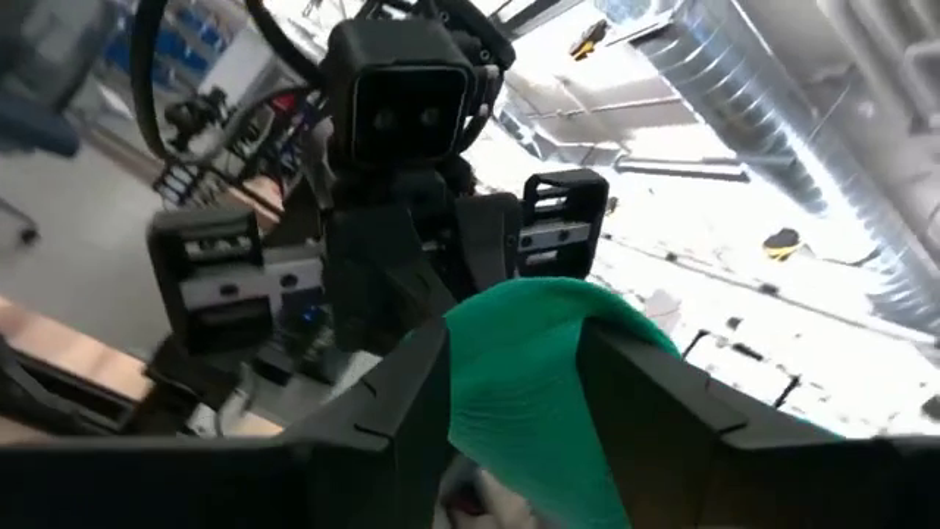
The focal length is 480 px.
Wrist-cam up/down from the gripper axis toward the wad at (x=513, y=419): down
